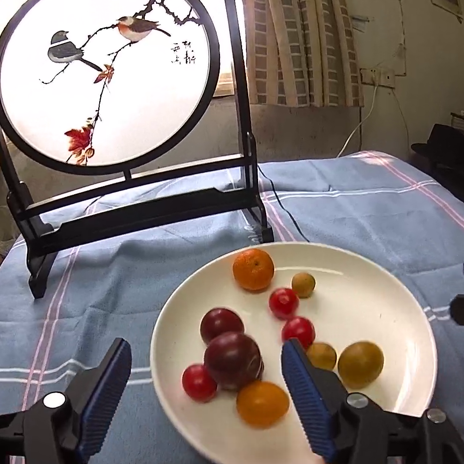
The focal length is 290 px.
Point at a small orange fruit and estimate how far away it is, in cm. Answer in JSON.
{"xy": [252, 264], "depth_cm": 29.3}
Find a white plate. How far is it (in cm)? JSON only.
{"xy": [357, 300], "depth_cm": 27.7}
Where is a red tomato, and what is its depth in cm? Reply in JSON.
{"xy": [284, 300], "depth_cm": 26.3}
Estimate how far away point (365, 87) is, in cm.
86.5
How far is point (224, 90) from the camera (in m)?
0.885
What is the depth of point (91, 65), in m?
0.268
